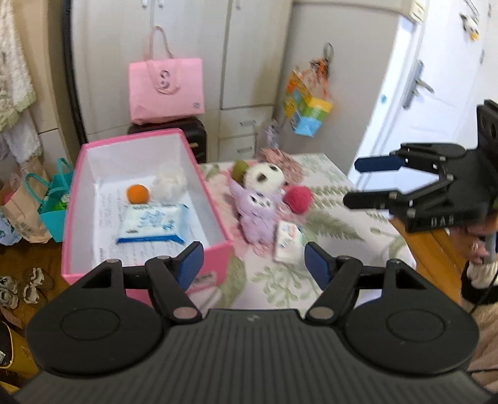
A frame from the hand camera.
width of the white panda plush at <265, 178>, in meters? Just about 0.078 m.
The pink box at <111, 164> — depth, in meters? About 0.409 m from the camera.
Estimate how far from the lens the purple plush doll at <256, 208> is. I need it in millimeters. 397 mm or so.
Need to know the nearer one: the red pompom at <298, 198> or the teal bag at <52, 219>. The closer one is the red pompom.
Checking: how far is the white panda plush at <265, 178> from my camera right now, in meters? The camera is 0.441 m from the white panda plush at <265, 178>.
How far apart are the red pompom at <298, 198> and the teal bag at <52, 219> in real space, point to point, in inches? I get 37.4 in.
